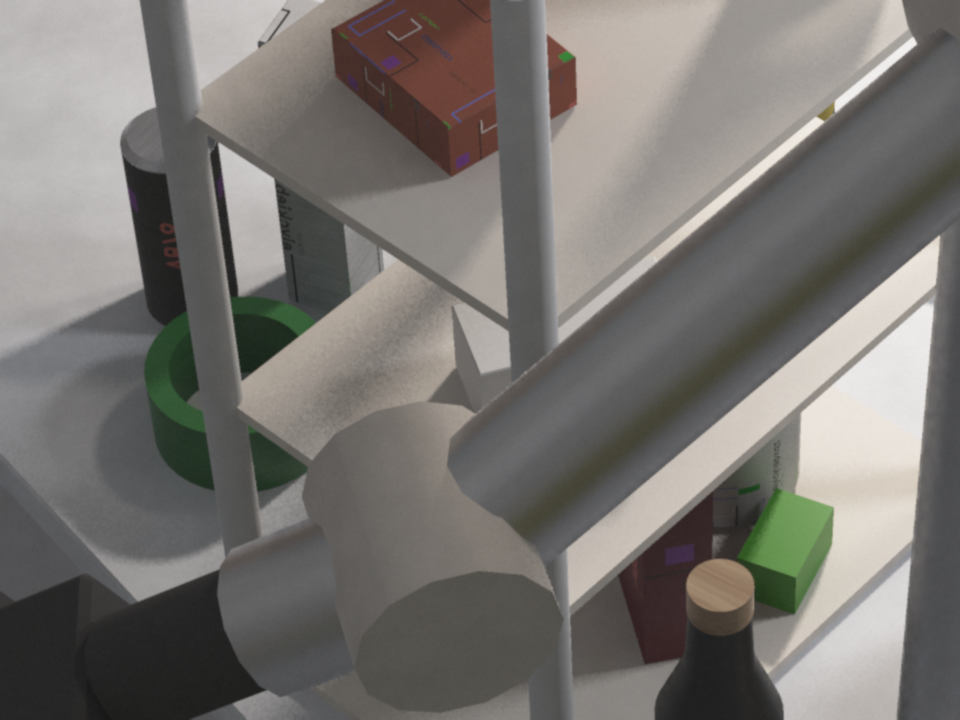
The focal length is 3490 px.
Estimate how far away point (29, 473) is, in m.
1.915
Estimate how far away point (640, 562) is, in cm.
174.5
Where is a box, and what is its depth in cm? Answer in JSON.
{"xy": [437, 74], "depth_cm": 149.9}
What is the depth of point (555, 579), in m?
1.535
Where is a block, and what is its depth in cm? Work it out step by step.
Position in the image: (787, 549)
Edges: (752, 531), (819, 567)
Size in pixels = √((819 − 752)² + (567 − 531)²) = 76 px
Actual size ≈ 4.1 cm
Depth = focal length × actual size ÷ size in pixels = 3490 × 4.1 ÷ 76 = 188.3 cm
